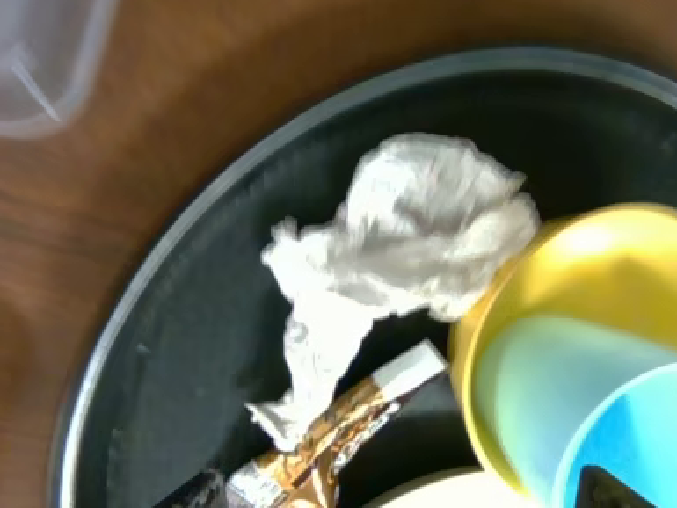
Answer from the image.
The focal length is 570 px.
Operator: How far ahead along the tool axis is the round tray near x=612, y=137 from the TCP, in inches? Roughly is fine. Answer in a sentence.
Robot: In the pointing direction, the distance still to close between the jaws and the round tray near x=612, y=137 is 7 inches.
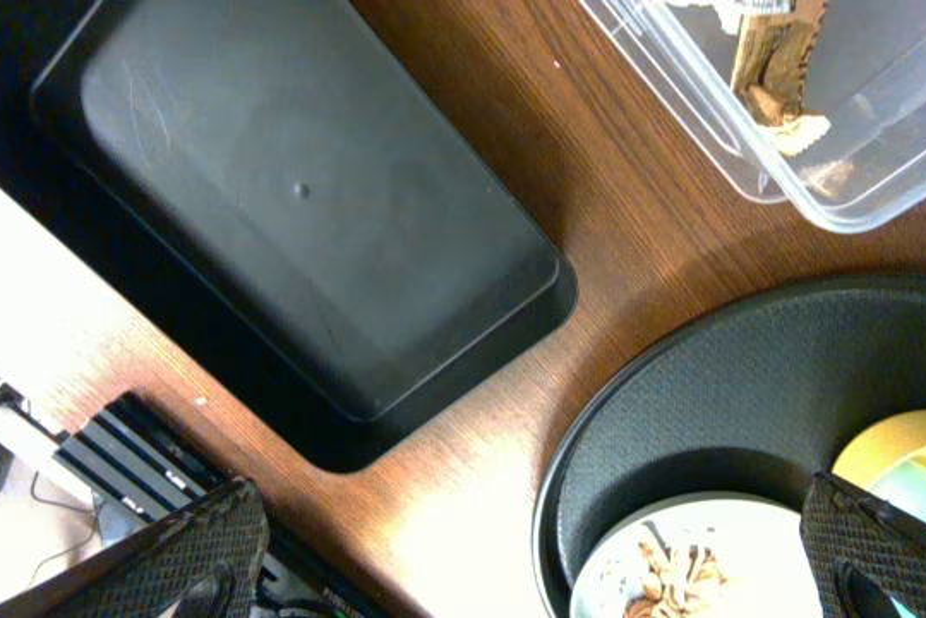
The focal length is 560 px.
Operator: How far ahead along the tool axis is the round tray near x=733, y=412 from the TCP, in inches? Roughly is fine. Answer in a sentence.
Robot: In the pointing direction, the distance still to close between the jaws and the round tray near x=733, y=412 is 8 inches.
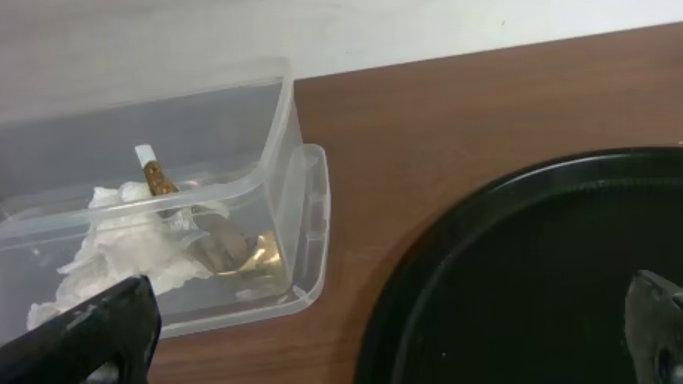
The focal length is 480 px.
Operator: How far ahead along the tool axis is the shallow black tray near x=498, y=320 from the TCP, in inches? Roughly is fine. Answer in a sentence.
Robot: In the pointing direction, the distance still to close between the jaws and the shallow black tray near x=498, y=320 is 5 inches.
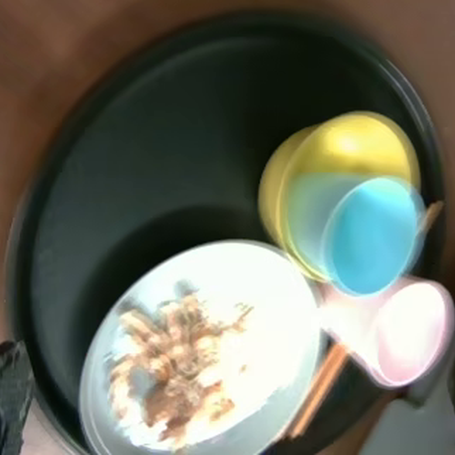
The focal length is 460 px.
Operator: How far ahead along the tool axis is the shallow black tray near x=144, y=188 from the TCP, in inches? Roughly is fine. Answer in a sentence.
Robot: In the pointing direction, the distance still to close between the jaws and the shallow black tray near x=144, y=188 is 8 inches.
